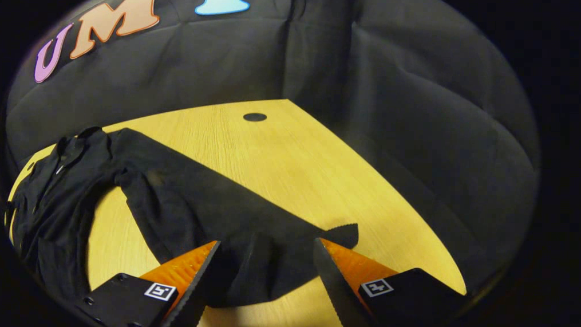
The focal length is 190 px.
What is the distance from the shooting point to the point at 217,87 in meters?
0.491

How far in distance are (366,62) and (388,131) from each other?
0.311 metres

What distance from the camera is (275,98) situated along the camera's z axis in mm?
589

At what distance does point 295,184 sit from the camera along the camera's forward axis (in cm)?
22.0

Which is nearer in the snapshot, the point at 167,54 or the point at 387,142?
the point at 167,54

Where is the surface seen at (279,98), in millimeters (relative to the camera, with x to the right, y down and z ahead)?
(-31, -246, 596)

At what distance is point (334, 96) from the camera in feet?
2.289

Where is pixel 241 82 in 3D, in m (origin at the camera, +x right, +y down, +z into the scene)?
(-0.138, -0.282, 0.511)

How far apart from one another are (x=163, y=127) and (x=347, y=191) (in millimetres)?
368

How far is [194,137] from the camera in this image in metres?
0.292

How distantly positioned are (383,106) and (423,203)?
45.2cm

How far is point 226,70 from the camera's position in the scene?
0.470 metres

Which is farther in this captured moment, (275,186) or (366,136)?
(366,136)

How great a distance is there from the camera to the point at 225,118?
0.366 metres

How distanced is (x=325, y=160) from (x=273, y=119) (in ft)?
0.542

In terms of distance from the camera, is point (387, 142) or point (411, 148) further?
point (387, 142)

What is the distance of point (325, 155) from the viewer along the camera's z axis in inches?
10.97

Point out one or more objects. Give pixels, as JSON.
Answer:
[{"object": "garment", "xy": [72, 197]}]
